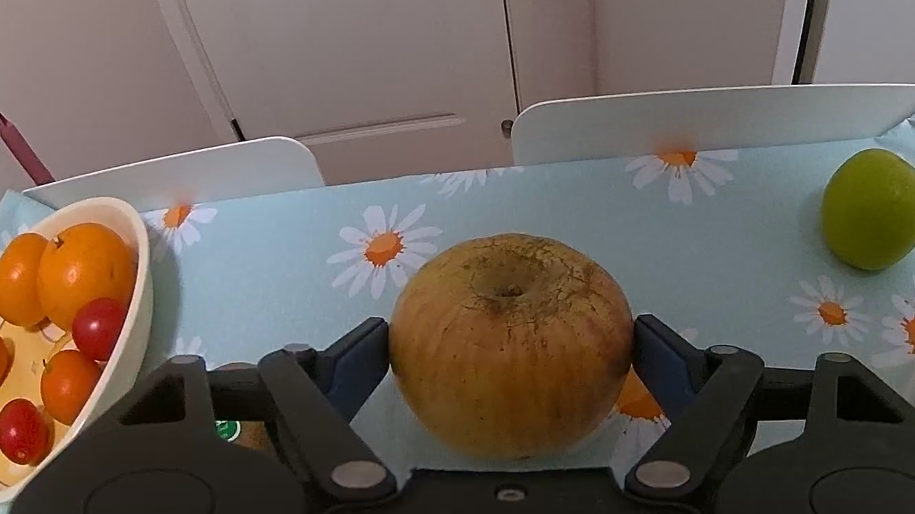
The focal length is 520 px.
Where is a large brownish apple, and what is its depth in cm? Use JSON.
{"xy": [512, 334], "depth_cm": 12.4}
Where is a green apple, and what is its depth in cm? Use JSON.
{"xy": [876, 196], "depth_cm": 17.8}
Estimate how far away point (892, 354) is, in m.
0.166
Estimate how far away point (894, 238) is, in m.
0.178
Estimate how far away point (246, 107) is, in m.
1.241
